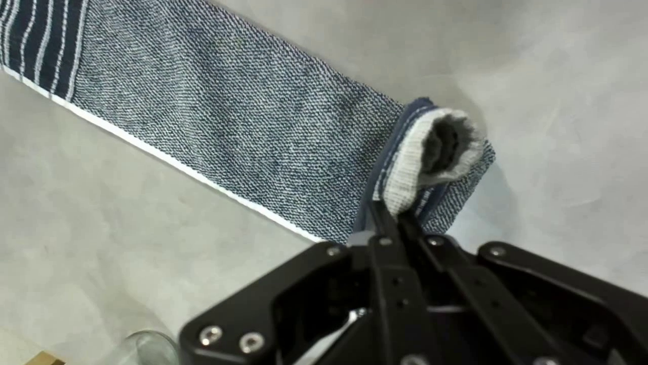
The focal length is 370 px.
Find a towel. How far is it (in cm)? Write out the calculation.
Position in the image: (167, 71)
Edge pixels: (202, 181), (267, 32)
Size in the image = √((267 − 202)² + (181 − 32)²) = 163 px
Physical size ≈ 16.0 cm
Depth = focal length × physical size ÷ size in the image = 370 × 16.0 ÷ 163 = 36.3 cm
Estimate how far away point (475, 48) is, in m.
0.297
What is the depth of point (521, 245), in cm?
32.5
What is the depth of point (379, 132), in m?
0.324
